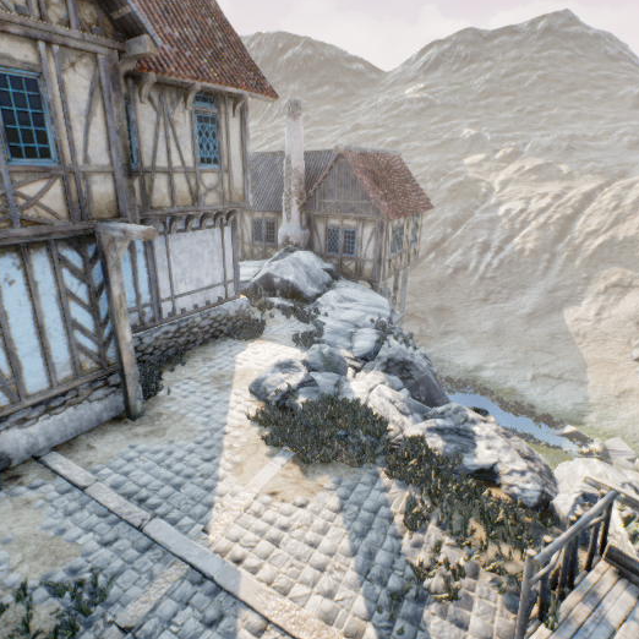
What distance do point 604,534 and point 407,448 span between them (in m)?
3.04

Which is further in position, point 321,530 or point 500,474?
point 500,474

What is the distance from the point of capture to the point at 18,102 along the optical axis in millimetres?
5636

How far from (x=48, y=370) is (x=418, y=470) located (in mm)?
6865

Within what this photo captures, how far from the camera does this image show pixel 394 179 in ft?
67.2

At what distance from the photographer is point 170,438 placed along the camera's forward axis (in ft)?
25.3

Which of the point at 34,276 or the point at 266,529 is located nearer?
the point at 266,529

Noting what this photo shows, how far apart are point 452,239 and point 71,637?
46.4 metres

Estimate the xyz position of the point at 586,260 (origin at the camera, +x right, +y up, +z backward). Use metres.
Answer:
(25.65, 5.78, -38.68)

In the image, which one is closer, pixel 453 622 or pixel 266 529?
pixel 453 622

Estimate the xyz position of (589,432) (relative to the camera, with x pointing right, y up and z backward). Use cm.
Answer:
(1568, -656, -2378)

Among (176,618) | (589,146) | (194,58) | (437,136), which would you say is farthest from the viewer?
(437,136)

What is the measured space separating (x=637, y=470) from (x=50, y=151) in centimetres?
2696

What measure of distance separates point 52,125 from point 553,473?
35.4ft

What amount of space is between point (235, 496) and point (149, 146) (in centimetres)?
763

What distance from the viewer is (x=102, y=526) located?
5790 mm

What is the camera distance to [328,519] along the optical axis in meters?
6.07

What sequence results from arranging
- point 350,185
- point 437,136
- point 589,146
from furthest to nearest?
point 437,136 > point 589,146 > point 350,185

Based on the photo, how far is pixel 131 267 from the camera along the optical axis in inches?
377

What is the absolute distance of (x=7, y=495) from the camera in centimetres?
627

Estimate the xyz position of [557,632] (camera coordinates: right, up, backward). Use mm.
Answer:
(2246, -2958, -3913)

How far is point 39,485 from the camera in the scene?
6484 millimetres

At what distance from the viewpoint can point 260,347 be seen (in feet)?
38.7
